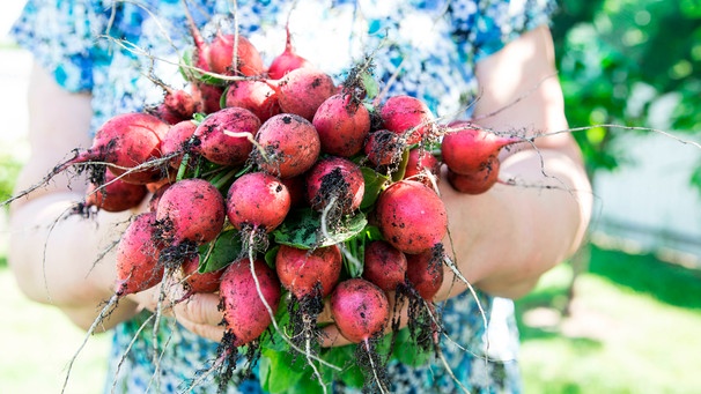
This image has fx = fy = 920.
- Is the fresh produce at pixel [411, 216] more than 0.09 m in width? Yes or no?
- No
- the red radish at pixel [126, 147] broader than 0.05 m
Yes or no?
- No
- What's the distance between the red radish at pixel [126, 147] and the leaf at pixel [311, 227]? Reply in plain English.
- Just about 0.103 m.
